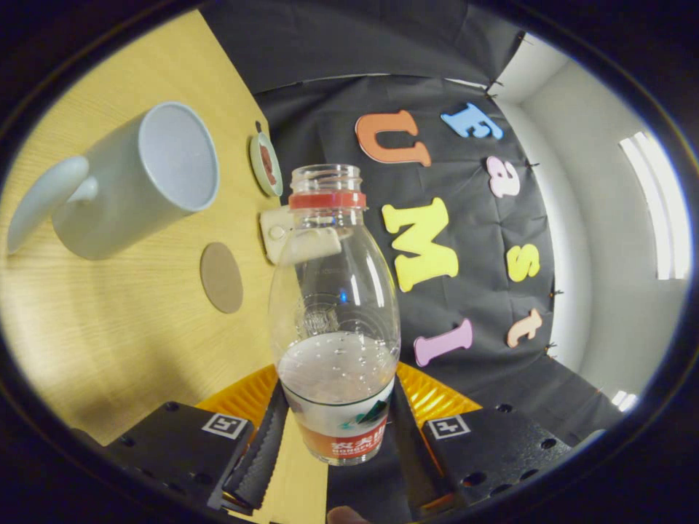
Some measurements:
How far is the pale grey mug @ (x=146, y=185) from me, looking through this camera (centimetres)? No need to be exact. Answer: I'd estimate 7 cm.
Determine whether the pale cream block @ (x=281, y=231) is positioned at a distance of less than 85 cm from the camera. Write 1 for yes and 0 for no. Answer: 1
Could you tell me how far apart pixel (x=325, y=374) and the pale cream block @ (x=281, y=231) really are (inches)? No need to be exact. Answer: About 16 in apart.
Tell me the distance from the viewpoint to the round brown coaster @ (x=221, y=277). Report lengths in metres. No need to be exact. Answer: That's 0.29 m.
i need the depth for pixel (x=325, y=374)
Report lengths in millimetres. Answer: 88 mm from the camera.
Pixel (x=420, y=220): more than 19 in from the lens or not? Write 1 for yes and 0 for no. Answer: 1
